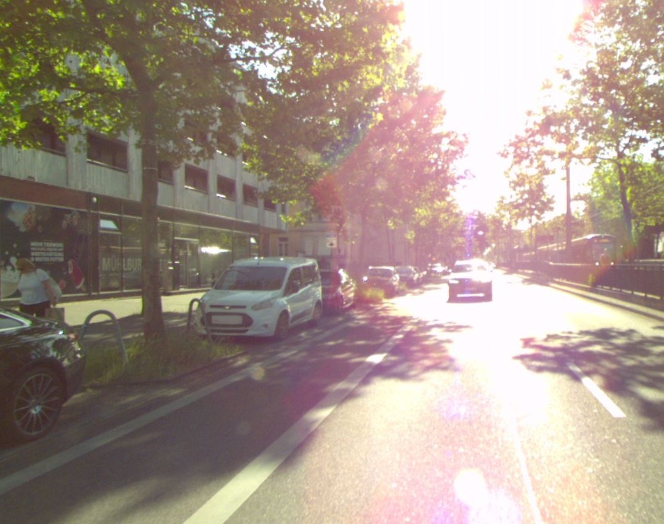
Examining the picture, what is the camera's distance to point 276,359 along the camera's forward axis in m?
11.2

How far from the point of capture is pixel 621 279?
692 inches

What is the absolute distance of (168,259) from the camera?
27.5m

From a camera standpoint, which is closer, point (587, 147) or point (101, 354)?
point (101, 354)

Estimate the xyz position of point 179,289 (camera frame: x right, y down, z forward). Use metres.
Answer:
(-6.33, 1.23, 27.96)

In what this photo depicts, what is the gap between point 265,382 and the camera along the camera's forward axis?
29.0 feet

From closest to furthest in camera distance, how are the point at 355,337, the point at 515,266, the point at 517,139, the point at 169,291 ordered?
the point at 355,337 < the point at 517,139 < the point at 169,291 < the point at 515,266

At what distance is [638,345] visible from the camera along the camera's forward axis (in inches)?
379

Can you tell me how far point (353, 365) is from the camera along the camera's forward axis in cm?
983

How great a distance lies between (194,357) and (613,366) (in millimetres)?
6477

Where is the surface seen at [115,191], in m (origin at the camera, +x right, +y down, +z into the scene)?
(-9.00, -3.12, 28.34)

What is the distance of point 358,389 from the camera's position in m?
7.86

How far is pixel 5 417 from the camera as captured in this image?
5781mm

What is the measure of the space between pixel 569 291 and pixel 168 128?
19322mm

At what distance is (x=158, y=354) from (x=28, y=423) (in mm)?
3548

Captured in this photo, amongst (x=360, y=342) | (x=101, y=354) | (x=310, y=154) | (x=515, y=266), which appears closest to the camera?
(x=101, y=354)

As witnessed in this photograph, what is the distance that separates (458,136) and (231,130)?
12.2 m

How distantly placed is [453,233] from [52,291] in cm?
5206

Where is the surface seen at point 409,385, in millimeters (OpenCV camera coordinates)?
(1134, 1712, 7799)

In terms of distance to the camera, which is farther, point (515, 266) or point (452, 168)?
point (515, 266)

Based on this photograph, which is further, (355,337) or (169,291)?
(169,291)

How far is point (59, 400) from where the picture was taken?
20.9 ft

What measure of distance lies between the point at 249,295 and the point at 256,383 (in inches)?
165
